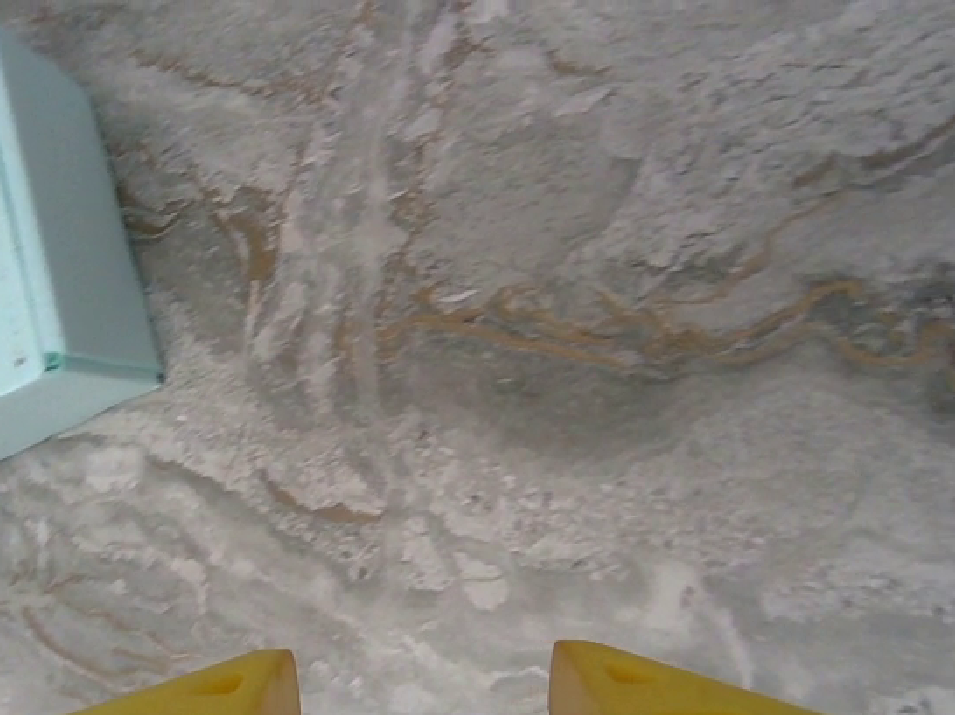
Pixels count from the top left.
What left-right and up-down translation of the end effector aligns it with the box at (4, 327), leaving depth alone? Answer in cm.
left by 11cm; up by 2cm
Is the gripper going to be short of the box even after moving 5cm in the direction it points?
yes
